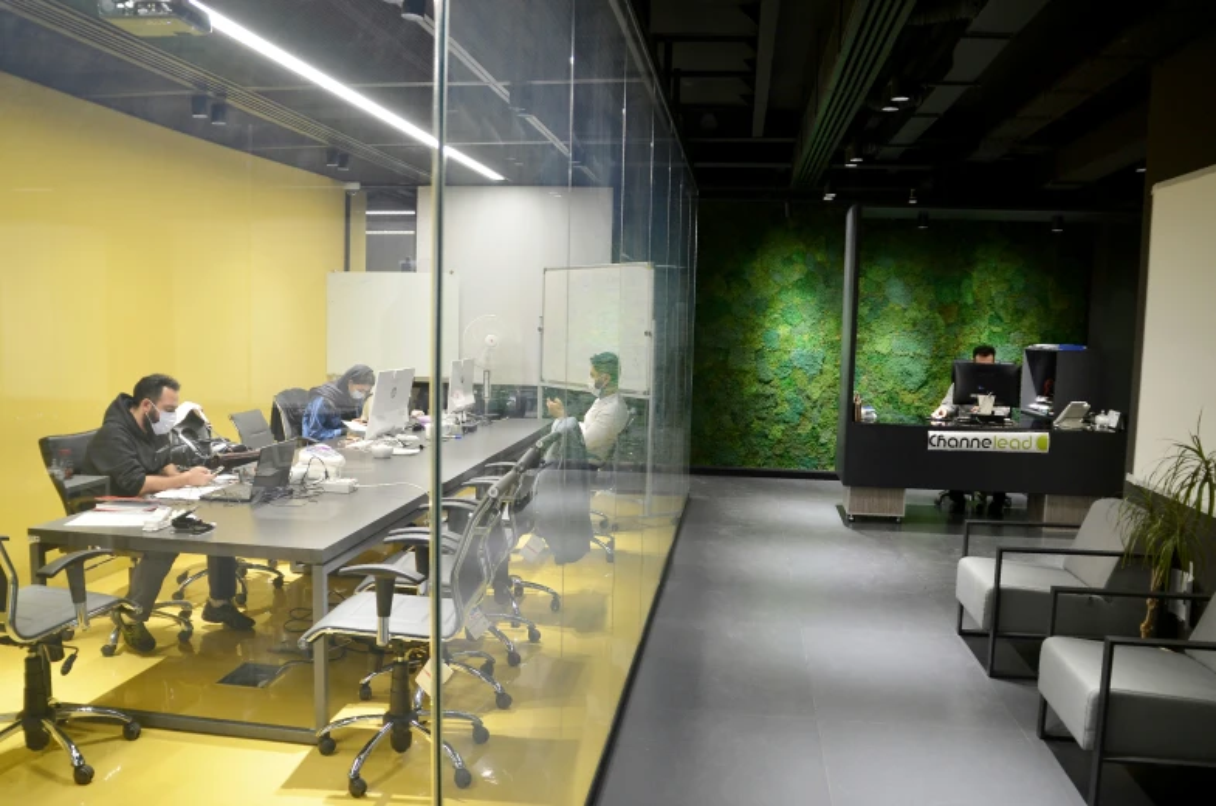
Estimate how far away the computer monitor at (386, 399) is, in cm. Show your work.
Edge pixels: (392, 369), (385, 435)
True size ~ 15.9 cm
Size in the image = sqrt((392 - 385)**2 + (435 - 369)**2) = 66 px
Focal length ~ 920 px
Distance from the camera = focal length * true size / size in the image = 920 * 15.9 / 66 = 221.6 cm
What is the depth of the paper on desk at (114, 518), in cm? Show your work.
Edge pixels: (70, 519), (161, 518)
True size ~ 24.7 cm
Size in the image = sqrt((161 - 70)**2 + (519 - 518)**2) = 91 px
Distance from the camera = focal length * true size / size in the image = 920 * 24.7 / 91 = 249.7 cm
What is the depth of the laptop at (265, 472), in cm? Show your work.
Edge pixels: (221, 501), (295, 440)
True size ~ 39.2 cm
Size in the image = sqrt((295 - 221)**2 + (501 - 440)**2) = 96 px
Distance from the camera = focal length * true size / size in the image = 920 * 39.2 / 96 = 375.7 cm
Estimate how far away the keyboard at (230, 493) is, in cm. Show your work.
Edge pixels: (201, 495), (252, 495)
True size ~ 20.9 cm
Size in the image = 252 - 201 = 51 px
Distance from the camera = focal length * true size / size in the image = 920 * 20.9 / 51 = 377.0 cm
